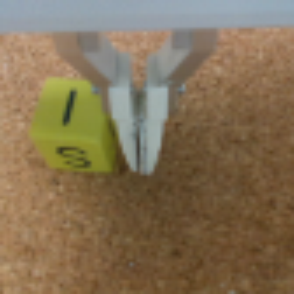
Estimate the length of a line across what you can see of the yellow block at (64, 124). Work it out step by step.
True size ≈ 3.5 cm
Endpoints: (33, 124), (110, 124)
Apparent size = 110 - 33 = 77 px
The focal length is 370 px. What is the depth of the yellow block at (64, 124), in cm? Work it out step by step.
Distance from the camera = focal length × true size / apparent size = 370 × 3.5 / 77 = 16.8 cm
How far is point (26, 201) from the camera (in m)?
0.189
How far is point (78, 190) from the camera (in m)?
0.190
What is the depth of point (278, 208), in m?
0.180
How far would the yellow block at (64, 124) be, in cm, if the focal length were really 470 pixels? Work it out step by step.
Distance from the camera = focal length × true size / apparent size = 470 × 3.5 / 77 = 21.4 cm
